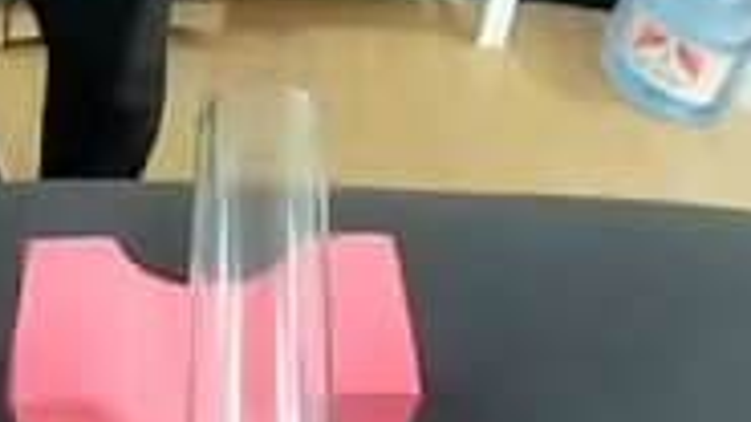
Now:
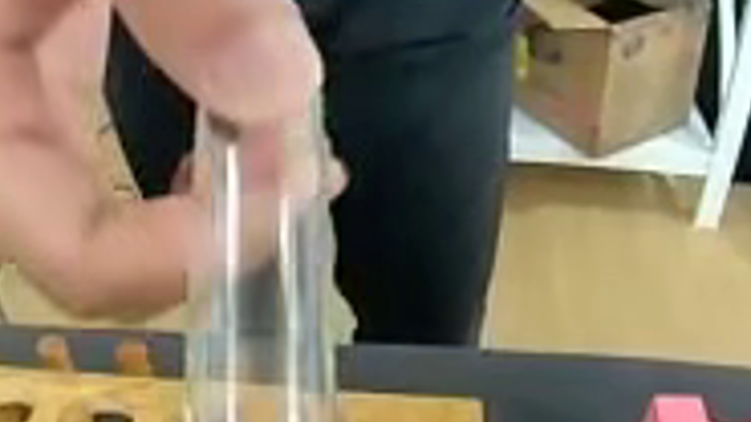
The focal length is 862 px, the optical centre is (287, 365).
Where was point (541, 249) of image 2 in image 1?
[306, 74]
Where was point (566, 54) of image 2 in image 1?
out of view
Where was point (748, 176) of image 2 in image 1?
out of view
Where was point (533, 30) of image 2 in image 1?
out of view
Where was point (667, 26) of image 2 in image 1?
out of view
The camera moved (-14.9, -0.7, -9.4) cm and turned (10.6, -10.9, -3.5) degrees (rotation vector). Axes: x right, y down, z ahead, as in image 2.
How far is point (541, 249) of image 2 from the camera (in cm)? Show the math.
Same point in image 1: (306, 74)
Lens distortion: too large to triangulate
Depth by eye ≈ 151.5 cm
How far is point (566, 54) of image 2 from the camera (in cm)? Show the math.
Same point in image 1: out of view, so can't triangulate
Depth by eye ≈ 135.7 cm
